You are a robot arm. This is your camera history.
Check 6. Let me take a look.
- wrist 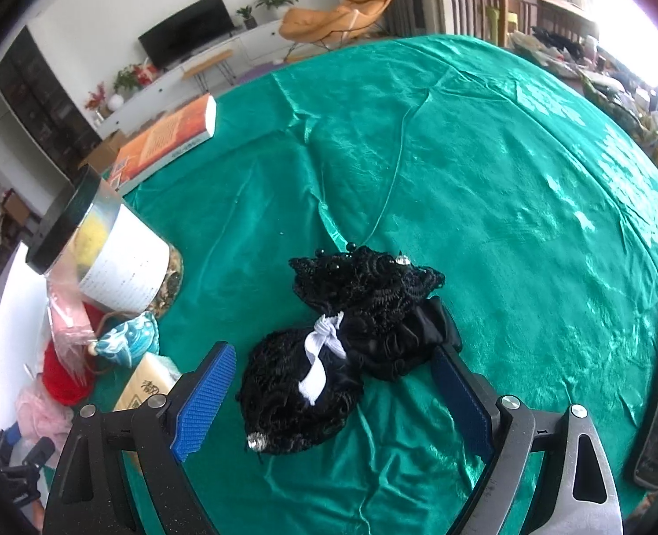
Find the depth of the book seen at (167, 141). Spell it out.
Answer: thirty centimetres
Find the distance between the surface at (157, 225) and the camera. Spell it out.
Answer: twenty-four centimetres
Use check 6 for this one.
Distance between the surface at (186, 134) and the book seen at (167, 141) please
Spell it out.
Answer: four centimetres
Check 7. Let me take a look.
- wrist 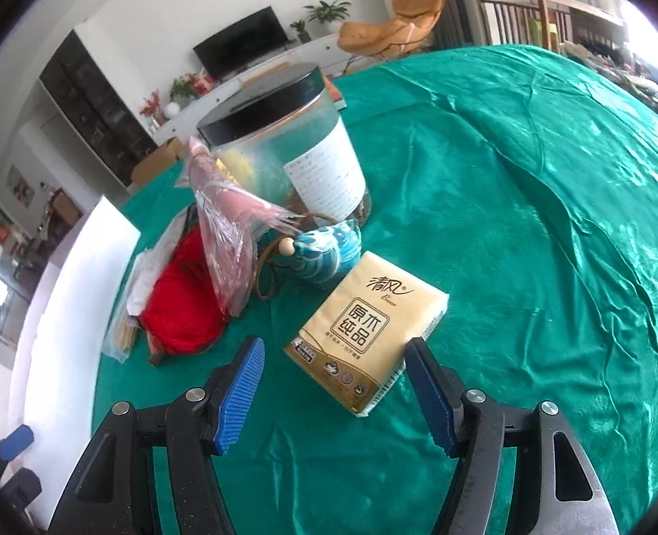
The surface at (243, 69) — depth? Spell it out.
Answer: two hundred nine centimetres
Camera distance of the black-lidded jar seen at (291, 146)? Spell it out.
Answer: thirteen centimetres
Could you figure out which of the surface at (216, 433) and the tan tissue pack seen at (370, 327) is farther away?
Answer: the tan tissue pack seen at (370, 327)
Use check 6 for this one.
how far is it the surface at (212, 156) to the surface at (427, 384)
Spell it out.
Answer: thirty centimetres
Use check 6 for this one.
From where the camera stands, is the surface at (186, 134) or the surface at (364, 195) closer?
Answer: the surface at (364, 195)
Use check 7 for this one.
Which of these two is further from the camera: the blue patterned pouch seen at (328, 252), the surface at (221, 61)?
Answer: the surface at (221, 61)
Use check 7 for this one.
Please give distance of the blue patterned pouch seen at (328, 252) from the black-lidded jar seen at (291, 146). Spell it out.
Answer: six centimetres
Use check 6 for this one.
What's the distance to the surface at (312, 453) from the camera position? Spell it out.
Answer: eleven centimetres
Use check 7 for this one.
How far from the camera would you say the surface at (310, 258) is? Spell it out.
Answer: fourteen centimetres
